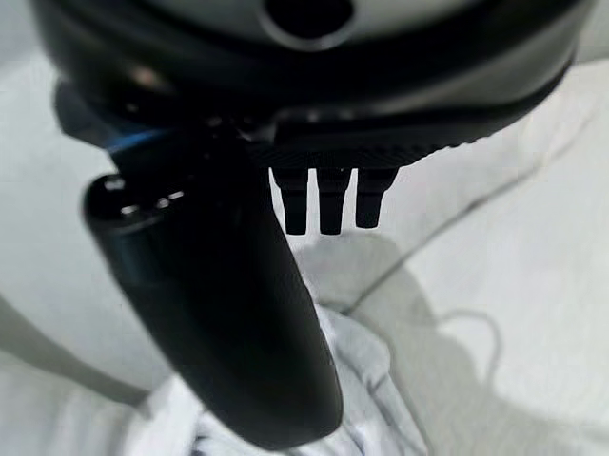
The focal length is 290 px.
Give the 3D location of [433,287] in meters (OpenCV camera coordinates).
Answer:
(0.131, 0.050, 0.290)

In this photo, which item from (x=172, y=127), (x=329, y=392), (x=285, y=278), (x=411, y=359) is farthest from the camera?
(x=411, y=359)

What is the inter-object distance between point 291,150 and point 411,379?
0.901 feet

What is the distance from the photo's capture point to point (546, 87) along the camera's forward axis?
102 mm

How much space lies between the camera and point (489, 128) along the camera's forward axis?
0.078 metres

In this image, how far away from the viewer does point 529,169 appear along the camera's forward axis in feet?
0.957

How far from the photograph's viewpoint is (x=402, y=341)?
0.281 meters

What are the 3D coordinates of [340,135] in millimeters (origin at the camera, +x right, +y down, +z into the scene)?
(8, -24, 66)

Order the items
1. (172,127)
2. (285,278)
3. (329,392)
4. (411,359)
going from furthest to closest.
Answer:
1. (411,359)
2. (329,392)
3. (285,278)
4. (172,127)

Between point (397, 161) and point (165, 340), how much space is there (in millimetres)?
78

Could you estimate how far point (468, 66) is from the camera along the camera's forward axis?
60 millimetres

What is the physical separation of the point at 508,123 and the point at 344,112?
2.24 inches

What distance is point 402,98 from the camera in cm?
6.0

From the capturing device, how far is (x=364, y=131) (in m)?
0.066

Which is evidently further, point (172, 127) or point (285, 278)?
point (285, 278)

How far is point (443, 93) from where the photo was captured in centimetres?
6.3

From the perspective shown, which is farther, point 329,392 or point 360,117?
point 329,392

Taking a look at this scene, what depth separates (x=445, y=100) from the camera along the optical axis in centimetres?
6.5

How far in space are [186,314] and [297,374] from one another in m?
0.038

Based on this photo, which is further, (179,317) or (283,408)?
(283,408)

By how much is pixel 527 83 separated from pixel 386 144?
0.041 metres

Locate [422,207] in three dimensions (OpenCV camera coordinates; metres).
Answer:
(0.122, -0.031, 0.296)

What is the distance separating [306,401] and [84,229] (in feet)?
0.998
